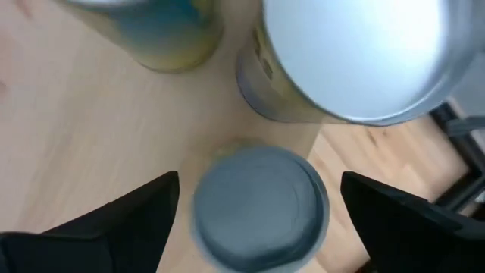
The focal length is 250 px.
1. The gripper needs to line up with the can at 167,30; what side-to-side move does that take? Give it in cm.
3.8 cm left.
2. Vertical misalignment, gripper frame, to the can at 167,30: how much and which way? Give it in cm.
6.1 cm up.
